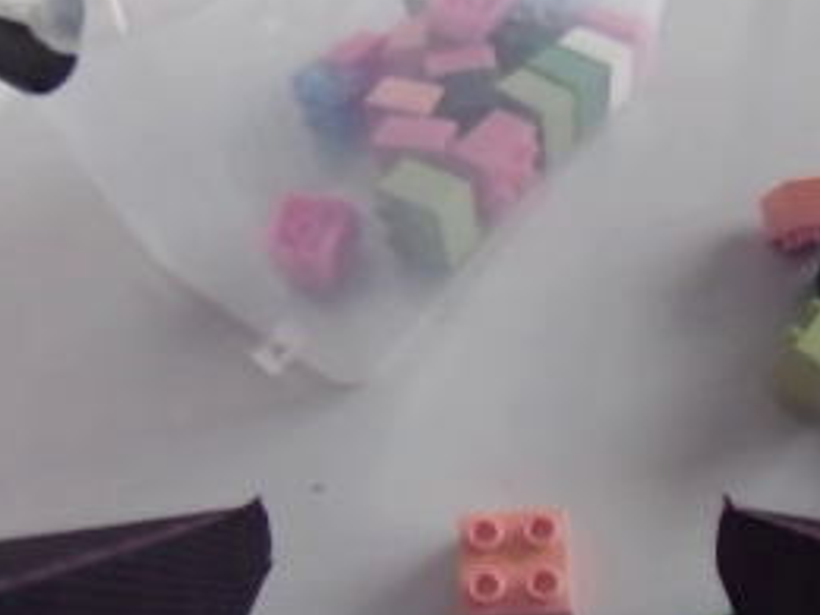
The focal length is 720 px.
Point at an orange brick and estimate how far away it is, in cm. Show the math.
Pixel: (515, 572)
Endpoints: (455, 570), (569, 570)
Size in pixels = 569 - 455 = 114 px
True size ≈ 3.2 cm
Distance = focal length * true size / size in pixels = 720 * 3.2 / 114 = 20.2 cm
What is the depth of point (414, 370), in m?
0.258
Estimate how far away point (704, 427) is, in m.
0.233
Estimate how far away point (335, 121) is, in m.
0.171
